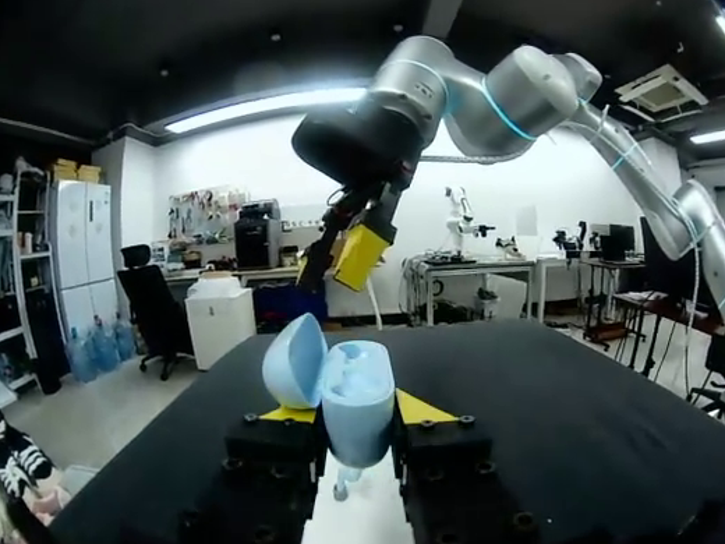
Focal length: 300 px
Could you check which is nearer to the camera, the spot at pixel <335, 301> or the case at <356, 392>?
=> the case at <356, 392>
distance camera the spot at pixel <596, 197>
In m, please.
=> around 2.848 meters
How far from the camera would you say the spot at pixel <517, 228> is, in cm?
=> around 271.0 centimeters
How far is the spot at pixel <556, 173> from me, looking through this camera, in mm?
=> around 2860 millimeters
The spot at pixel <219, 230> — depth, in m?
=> around 3.056 meters
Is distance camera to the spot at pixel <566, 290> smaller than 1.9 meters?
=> nope
